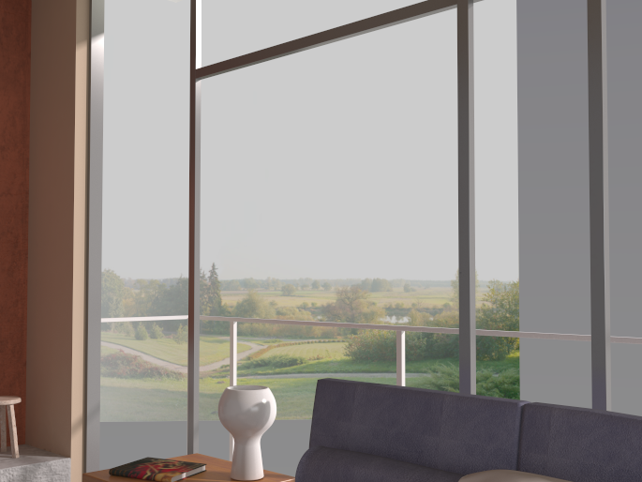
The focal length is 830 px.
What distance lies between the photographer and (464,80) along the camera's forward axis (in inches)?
123

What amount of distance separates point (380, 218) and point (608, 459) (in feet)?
66.1

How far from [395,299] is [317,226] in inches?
112

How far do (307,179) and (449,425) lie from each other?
19.7 m

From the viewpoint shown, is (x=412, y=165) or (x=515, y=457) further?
(x=412, y=165)

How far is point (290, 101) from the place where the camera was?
72.9 feet

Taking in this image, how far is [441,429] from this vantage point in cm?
262

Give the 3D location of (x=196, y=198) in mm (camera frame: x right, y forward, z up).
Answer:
(-651, 4321, 223)

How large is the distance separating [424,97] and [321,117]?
2.86 m

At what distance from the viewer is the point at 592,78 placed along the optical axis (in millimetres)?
2818

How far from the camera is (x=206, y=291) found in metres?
21.7

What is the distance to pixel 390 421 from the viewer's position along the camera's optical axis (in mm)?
2761

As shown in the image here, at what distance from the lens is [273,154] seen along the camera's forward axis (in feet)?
72.5

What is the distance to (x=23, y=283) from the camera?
5272 millimetres

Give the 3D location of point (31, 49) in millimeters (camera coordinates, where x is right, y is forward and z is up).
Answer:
(-1885, 5359, 1247)

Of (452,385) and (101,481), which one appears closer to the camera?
(101,481)

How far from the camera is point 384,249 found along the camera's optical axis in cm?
2231

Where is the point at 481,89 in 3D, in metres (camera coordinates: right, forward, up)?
(4.35, 22.82, 4.12)

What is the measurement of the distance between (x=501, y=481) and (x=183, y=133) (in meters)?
20.4

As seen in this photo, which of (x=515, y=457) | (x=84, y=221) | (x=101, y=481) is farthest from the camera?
(x=84, y=221)

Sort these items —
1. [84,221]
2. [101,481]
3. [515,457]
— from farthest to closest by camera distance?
[84,221]
[101,481]
[515,457]

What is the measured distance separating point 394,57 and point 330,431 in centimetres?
2055

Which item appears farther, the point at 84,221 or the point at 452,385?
the point at 452,385
